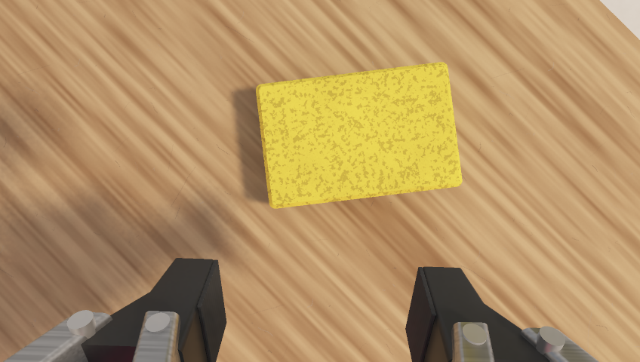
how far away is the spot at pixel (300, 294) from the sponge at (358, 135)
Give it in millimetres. around 100 millimeters
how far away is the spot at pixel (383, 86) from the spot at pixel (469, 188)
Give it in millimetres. around 82 millimeters
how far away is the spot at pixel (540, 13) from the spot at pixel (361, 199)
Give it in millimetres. around 153 millimeters
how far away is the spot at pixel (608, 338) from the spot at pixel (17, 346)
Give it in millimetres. around 348 millimeters
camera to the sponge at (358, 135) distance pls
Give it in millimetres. around 201 millimeters
